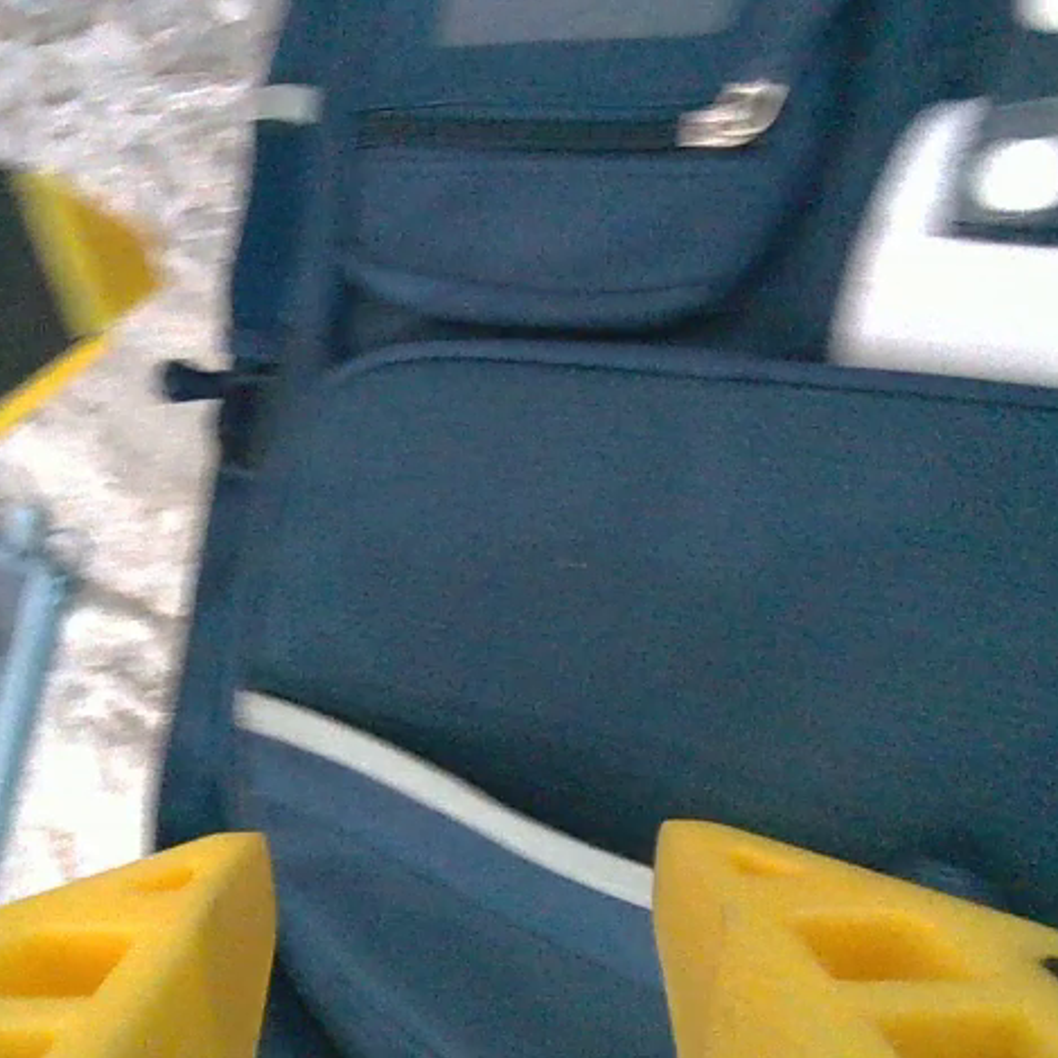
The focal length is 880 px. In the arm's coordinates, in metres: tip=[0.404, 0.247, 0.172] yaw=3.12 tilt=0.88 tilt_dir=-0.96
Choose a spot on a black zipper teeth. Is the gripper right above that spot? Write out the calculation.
Black zipper teeth: pixel (384, 129)
Where the gripper would land: (751, 805)
Error right in the picture ≈ -0.077 m
Error up in the picture ≈ 0.173 m
Picture right, in the arm's axes = (cos(yaw), sin(yaw)) = (cos(3.12), sin(3.12)) = (-1.000, 0.022)
Picture up, in the arm's axes = (-sin(yaw), cos(yaw)) = (-0.022, -1.000)
Move = error right · picture right + error up · picture up = -0.077 · (-1.000, 0.022) + 0.173 · (-0.022, -1.000) = (0.073, -0.175) m
New position = tip + move = (0.404, 0.247) + (0.073, -0.175) = (0.477, 0.072) m
Length of the move = √(0.073² + (-0.175)²) = 0.190 m
Lined up (within 0.02 m)? 0.190 ≥ 0.02, so no
